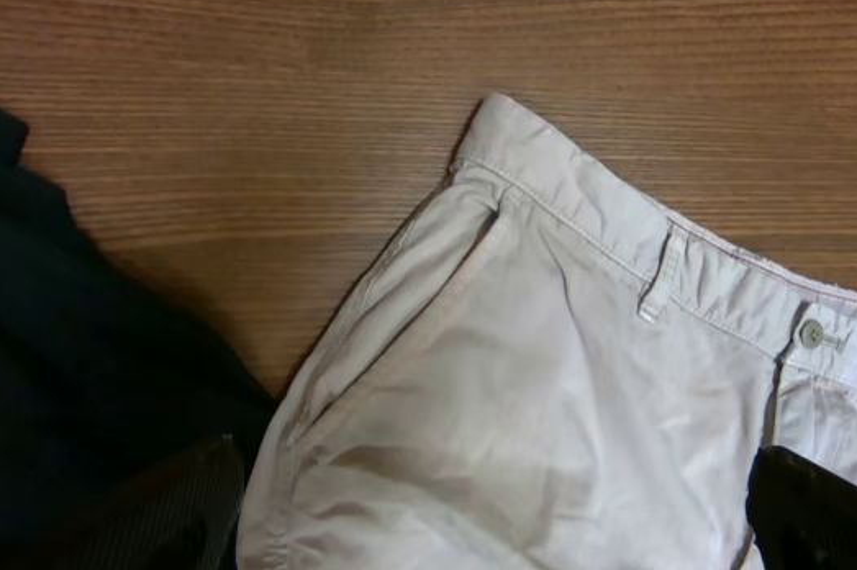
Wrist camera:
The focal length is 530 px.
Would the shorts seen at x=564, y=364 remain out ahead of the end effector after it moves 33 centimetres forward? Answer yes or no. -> no
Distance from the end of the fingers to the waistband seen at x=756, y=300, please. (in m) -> 0.271
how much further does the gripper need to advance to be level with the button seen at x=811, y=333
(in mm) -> 206
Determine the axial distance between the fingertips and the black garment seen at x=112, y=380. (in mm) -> 118
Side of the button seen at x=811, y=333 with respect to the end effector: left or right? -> right
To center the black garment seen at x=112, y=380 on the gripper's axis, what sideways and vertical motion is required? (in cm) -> 17.1 left / 7.2 down
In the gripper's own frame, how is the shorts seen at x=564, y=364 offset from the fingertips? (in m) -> 0.036 right / 0.100 down / 0.171 forward
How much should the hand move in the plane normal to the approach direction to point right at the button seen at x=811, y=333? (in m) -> 0.192 right / 0.102 down
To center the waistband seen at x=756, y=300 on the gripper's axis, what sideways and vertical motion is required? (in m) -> 0.154 right / 0.080 down
